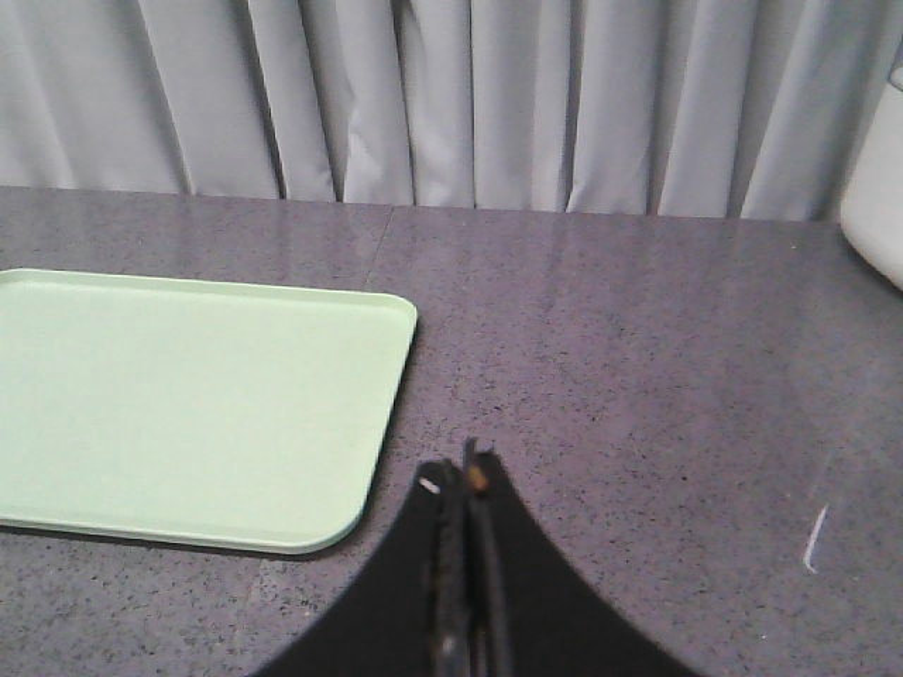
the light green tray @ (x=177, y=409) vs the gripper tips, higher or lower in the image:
Higher.
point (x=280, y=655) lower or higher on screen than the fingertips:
Lower.
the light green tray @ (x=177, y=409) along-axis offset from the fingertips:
0.314 m.
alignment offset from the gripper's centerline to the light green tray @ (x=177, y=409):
Left by 0.184 m, down by 0.146 m.
